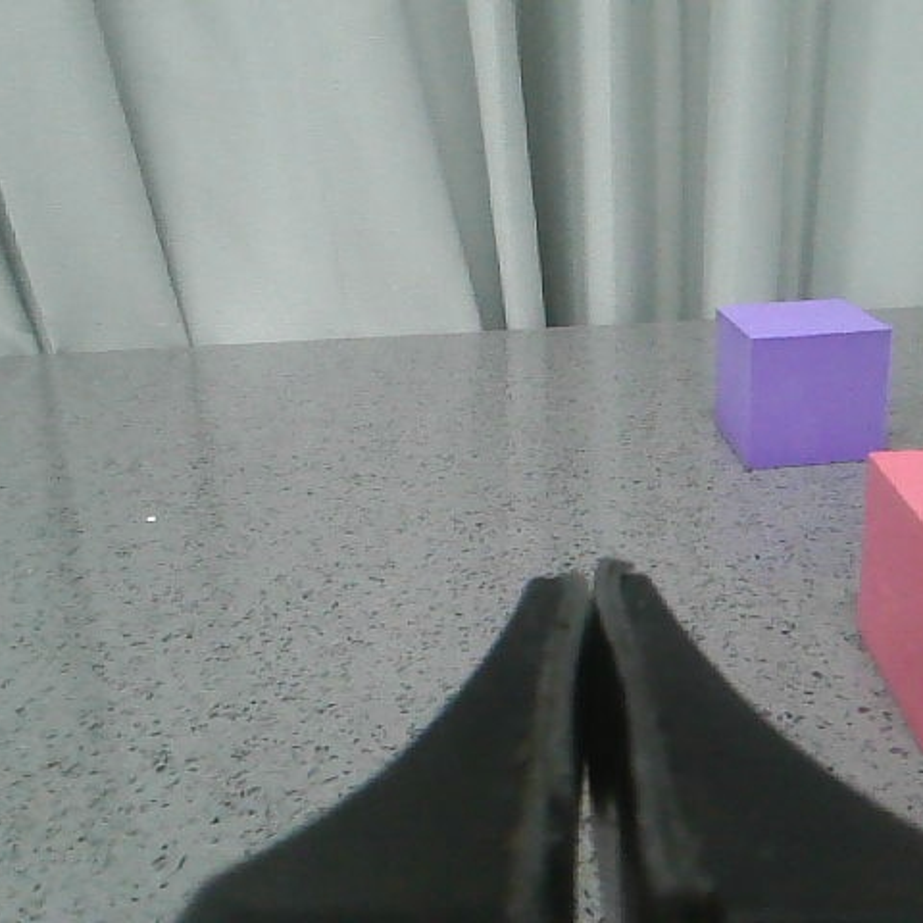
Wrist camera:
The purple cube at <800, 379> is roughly 8 centimeters across.
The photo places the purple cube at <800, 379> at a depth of 40 centimeters.
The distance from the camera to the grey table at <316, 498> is 40 centimeters.
